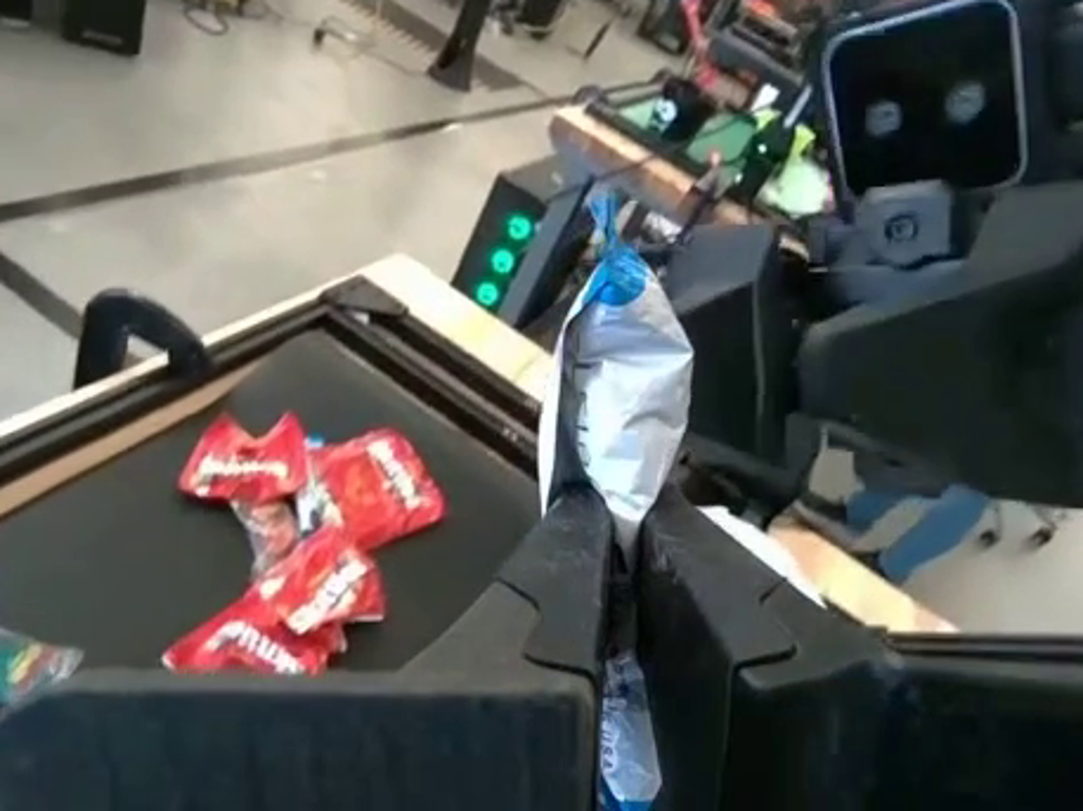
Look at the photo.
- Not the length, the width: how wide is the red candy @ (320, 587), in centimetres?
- Roughly 6.2 centimetres.
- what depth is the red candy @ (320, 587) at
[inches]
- Its depth is about 18.1 inches.
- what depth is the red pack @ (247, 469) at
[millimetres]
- That's 502 millimetres.
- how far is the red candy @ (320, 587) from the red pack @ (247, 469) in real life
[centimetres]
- Roughly 10.0 centimetres in a straight line.
